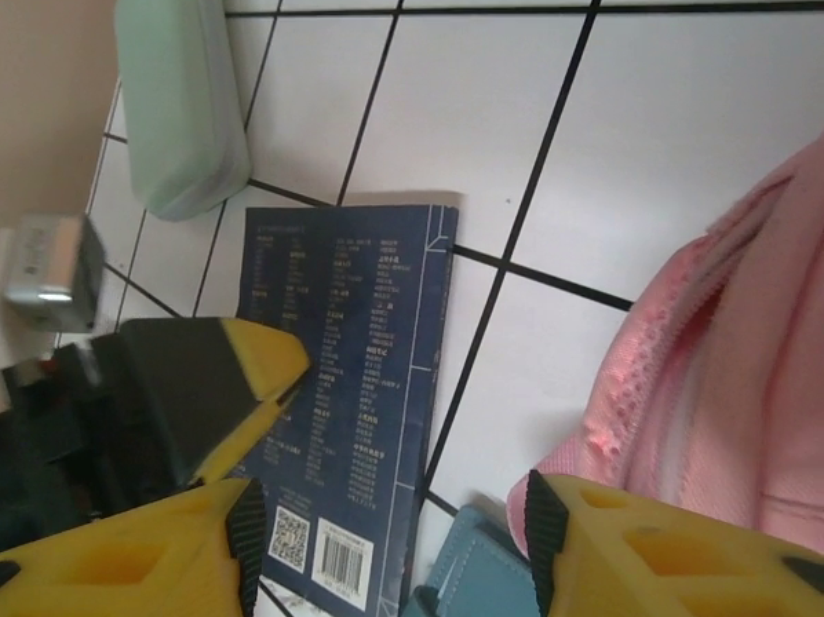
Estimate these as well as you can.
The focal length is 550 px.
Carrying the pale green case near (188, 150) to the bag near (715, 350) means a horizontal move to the right in the frame.
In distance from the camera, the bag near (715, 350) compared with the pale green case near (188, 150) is closer.
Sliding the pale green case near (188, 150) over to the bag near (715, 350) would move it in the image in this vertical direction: down.
